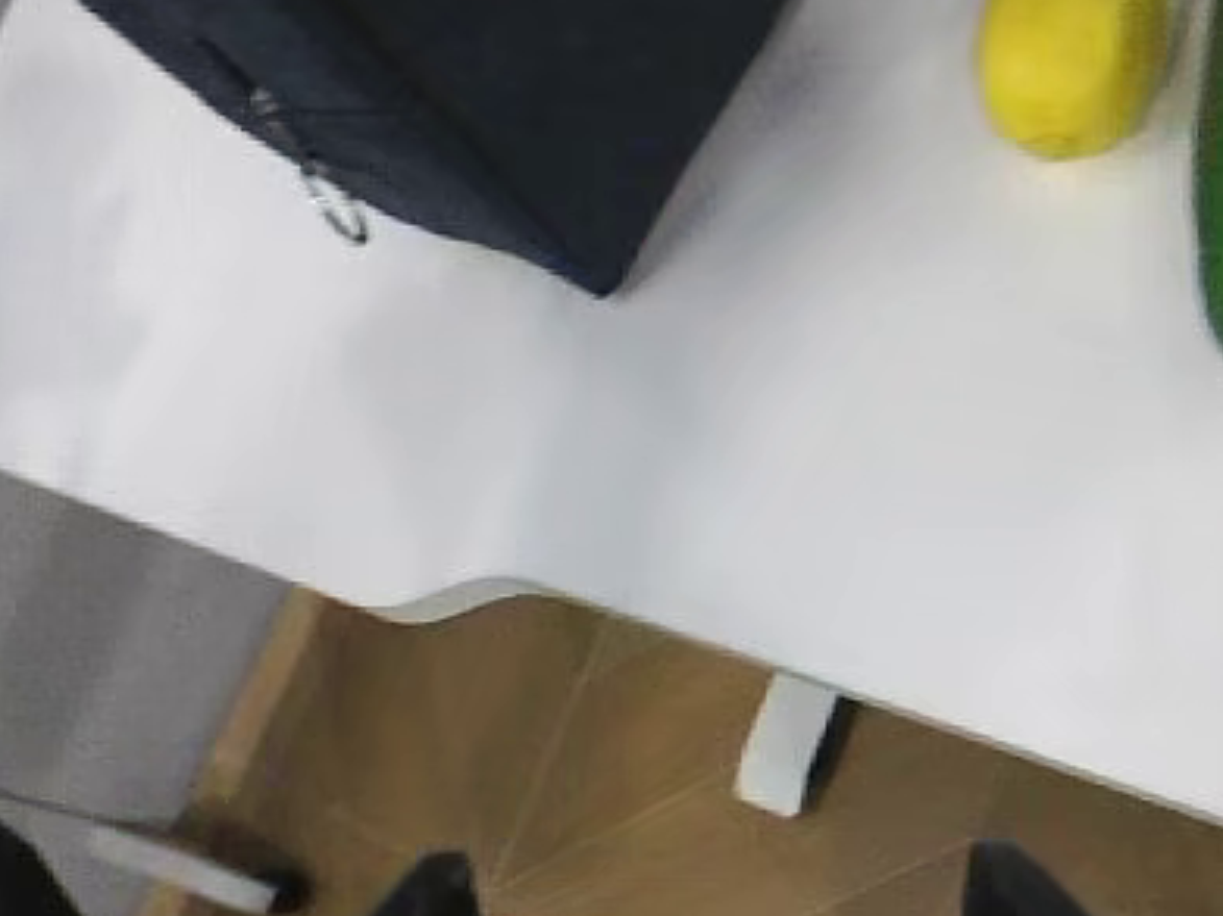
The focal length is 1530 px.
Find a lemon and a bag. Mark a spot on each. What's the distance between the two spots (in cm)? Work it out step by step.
Lemon: at (1074, 29), depth: about 36.7 cm
Bag: at (517, 95), depth: about 41.1 cm
Offset across the image: about 13.8 cm
Depth offset = 41.1 - 36.7 = 4.4 cm
Distance = sqrt(offset across the image^2 + depth offset^2) = sqrt(13.8^2 + 4.4^2) = 14.5 cm
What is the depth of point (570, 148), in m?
0.429
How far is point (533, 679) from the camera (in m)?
1.526
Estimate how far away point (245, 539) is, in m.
0.544
